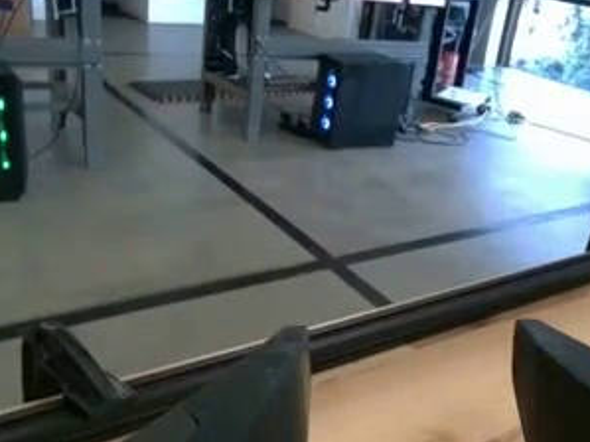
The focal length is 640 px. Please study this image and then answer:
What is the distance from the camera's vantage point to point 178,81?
4544 mm

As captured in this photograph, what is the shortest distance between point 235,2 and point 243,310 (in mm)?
2370

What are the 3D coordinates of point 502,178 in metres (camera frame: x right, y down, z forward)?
(1.139, -0.232, 3.427)

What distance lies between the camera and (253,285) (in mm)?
2143

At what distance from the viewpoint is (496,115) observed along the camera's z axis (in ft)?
14.884

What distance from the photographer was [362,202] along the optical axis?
293.2 centimetres

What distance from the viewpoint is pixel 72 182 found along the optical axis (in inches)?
109.21

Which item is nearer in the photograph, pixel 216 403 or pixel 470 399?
pixel 216 403

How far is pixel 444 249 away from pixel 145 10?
14.456 ft

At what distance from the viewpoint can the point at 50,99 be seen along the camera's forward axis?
10.634 ft

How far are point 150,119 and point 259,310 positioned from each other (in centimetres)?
201.9

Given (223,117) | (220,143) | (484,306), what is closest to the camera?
(484,306)

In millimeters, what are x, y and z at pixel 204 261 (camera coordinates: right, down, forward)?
(-309, 142, 2254)

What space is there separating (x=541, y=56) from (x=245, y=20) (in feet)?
8.040

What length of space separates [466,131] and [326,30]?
118.4 cm

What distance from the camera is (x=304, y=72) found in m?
3.937

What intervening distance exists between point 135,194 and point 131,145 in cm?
62.2

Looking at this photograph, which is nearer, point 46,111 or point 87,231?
point 87,231

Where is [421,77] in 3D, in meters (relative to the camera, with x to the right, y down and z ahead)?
(0.853, -0.956, 4.253)

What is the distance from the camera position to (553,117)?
4.498 metres

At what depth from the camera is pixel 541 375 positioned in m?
0.089

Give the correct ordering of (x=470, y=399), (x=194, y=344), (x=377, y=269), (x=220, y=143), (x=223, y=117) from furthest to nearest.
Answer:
(x=223, y=117), (x=220, y=143), (x=377, y=269), (x=194, y=344), (x=470, y=399)
